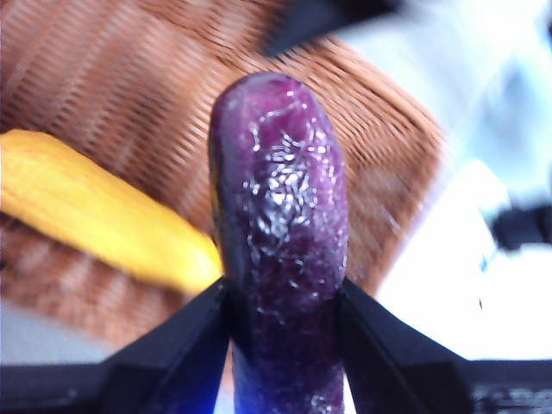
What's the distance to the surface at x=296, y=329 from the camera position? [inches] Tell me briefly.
3.9 inches from the camera.
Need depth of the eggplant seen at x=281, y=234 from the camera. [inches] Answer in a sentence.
Its depth is about 3.7 inches.
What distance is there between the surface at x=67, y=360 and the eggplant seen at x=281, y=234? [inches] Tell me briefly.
Close to 9.8 inches.
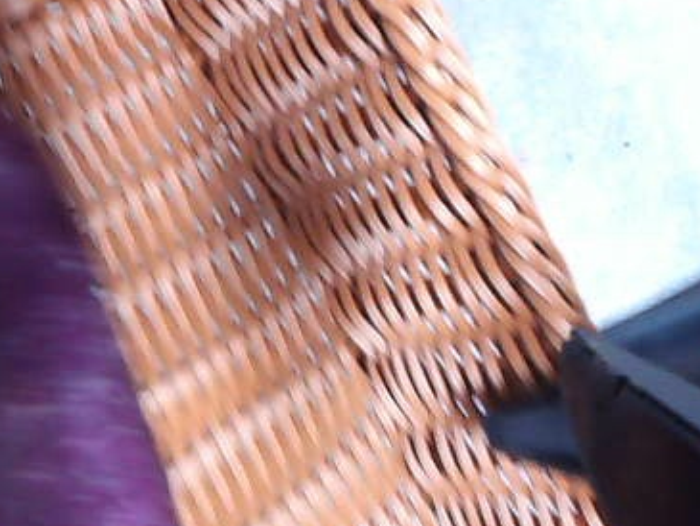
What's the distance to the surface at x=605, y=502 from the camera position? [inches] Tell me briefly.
4.8 inches from the camera.
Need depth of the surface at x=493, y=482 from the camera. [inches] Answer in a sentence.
Its depth is about 9.9 inches.
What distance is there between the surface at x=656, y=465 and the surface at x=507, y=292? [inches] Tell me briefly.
Close to 4.6 inches.
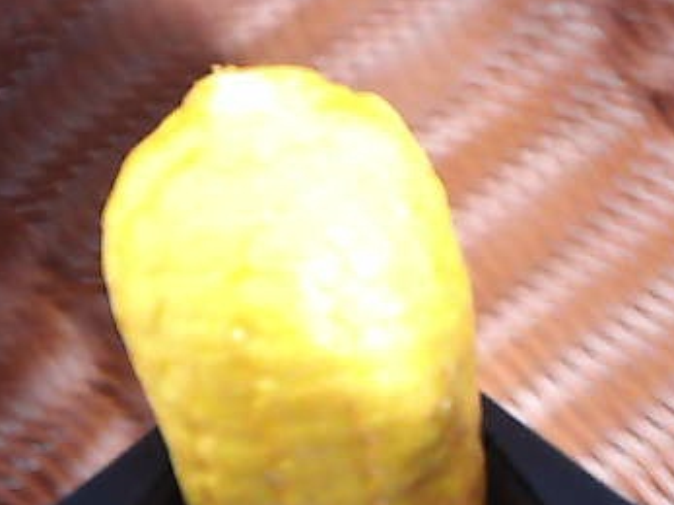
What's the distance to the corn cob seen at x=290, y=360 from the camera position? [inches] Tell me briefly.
3.8 inches from the camera.
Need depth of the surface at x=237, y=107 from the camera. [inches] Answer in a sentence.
Its depth is about 3.9 inches.
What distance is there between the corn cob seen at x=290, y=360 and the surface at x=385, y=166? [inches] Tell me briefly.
Close to 1.0 inches.
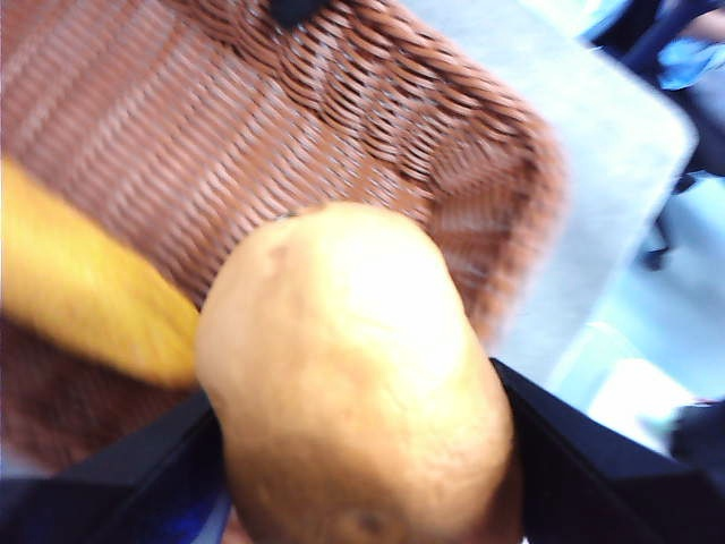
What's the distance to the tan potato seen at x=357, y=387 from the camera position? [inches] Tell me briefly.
3.3 inches from the camera.
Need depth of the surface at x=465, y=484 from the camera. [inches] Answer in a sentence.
Its depth is about 3.4 inches.
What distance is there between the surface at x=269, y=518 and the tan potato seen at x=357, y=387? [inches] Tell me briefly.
Close to 1.2 inches.
